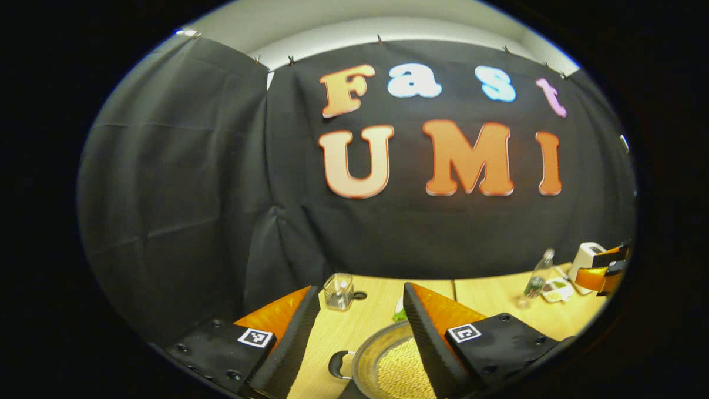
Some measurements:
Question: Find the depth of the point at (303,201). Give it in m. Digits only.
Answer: 0.733

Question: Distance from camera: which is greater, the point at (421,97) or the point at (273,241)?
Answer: point at (273,241)

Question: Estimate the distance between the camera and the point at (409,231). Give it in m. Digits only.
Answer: 0.585

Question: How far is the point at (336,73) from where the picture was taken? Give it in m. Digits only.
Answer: 0.557

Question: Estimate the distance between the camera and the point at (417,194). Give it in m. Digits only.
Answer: 0.556

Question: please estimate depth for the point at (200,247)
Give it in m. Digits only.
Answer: 0.489

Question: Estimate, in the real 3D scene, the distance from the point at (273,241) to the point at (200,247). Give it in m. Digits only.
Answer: 0.348

